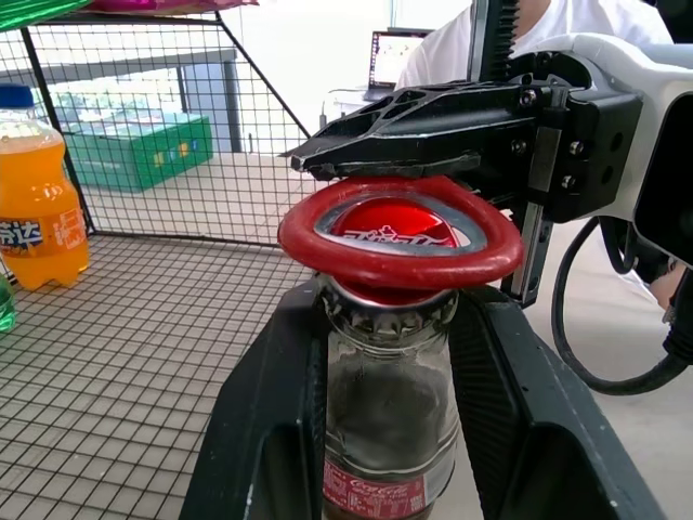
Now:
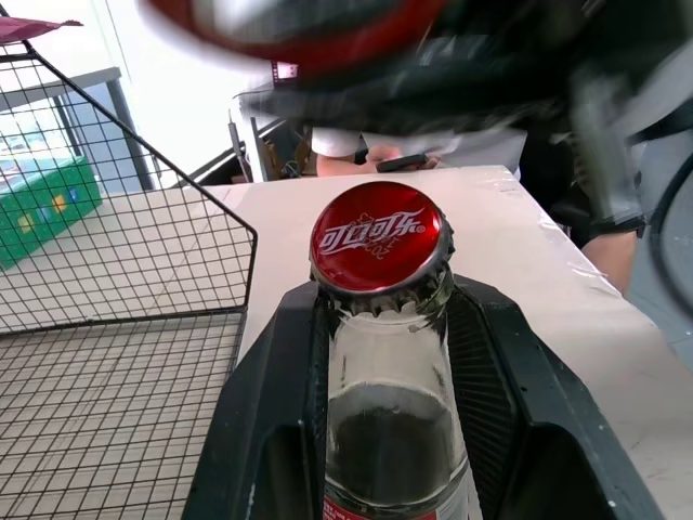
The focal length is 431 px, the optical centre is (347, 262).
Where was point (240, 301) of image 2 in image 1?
hidden
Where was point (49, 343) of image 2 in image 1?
[169, 248]
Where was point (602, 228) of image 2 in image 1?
moved
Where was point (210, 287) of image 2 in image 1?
hidden
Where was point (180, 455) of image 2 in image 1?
hidden
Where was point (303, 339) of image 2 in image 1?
on the gripper
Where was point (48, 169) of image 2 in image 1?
[180, 120]
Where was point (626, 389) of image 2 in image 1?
[639, 364]
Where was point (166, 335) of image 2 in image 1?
[260, 257]
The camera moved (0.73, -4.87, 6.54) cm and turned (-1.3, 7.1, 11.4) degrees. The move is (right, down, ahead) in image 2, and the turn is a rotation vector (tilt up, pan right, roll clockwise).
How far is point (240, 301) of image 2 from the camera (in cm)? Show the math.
Same point in image 1: hidden, so can't triangulate
Depth ≈ 36.3 cm
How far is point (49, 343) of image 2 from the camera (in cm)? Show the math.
Same point in image 1: (169, 248)
Lens distortion: small
With the camera's turn undone = (169, 248) rotated by (1.3, -7.1, -11.4) degrees = (103, 280)
Parallax in y = 280 - 343 = -63 px
Pixels from centre = 280 - 262 = 18 px
Depth = (focal length * move down - pixels from centre * move ahead) / parallax = (431 * (-4.87) - 18 * 6.54) / (-63) = (-2098.97 - 117.72) / (-63) = -2216.69 / (-63) = 35.2 cm
